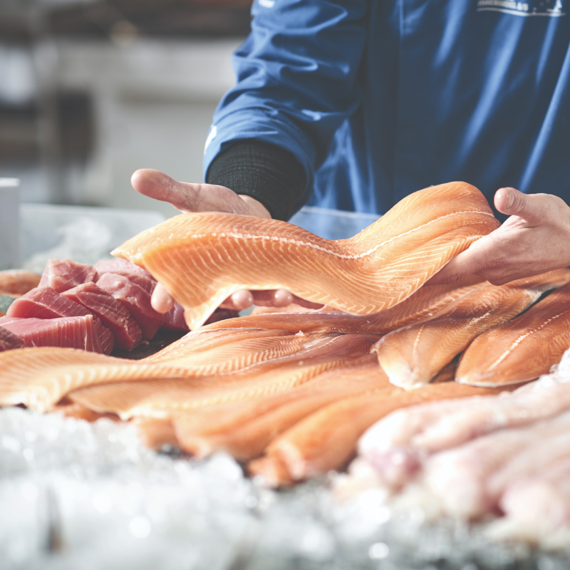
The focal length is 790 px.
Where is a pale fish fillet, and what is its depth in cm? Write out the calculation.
Pixel: (309, 256)
Opposite edges: (115, 254), (497, 225)
Apparent span = sqrt((497 - 115)**2 + (254 - 225)**2) = 383 px
True span ~ 36.7 cm
Depth = focal length * true span / apparent span = 790 * 36.7 / 383 = 75.7 cm
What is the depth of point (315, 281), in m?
0.74
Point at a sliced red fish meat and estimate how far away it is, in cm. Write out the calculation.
Pixel: (108, 313)
Opposite edges: (78, 286), (139, 342)
Apparent span = sqrt((139 - 78)**2 + (342 - 286)**2) = 83 px
True span ~ 8.8 cm
Depth = focal length * true span / apparent span = 790 * 8.8 / 83 = 83.8 cm
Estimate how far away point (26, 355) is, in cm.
69.5
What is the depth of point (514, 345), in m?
0.74
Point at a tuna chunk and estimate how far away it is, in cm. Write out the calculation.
Pixel: (55, 310)
Opposite edges: (17, 298), (111, 333)
Apparent span = sqrt((111 - 17)**2 + (333 - 298)**2) = 100 px
True span ~ 10.3 cm
Depth = focal length * true span / apparent span = 790 * 10.3 / 100 = 81.4 cm
